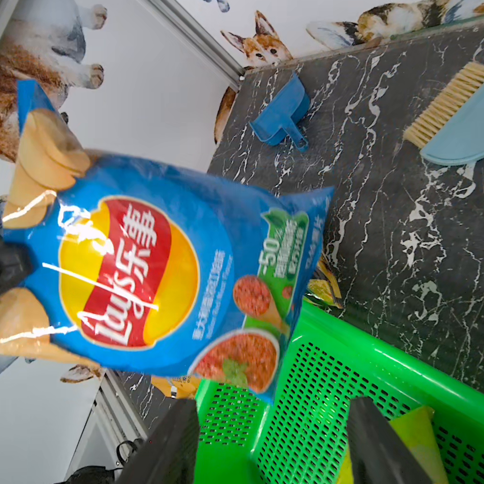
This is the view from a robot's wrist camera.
Operator: Determine the axial distance between the fingertips and the green basket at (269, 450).
(1) 18.6 centimeters
(2) 35.9 centimeters
Robot: 1
Operator: What move in the plane normal to the approach direction makes the tool tip face the green basket head-on?
(1) left by 0.7 centimeters, up by 32.7 centimeters
(2) left by 0.7 centimeters, down by 32.7 centimeters
Robot: 2
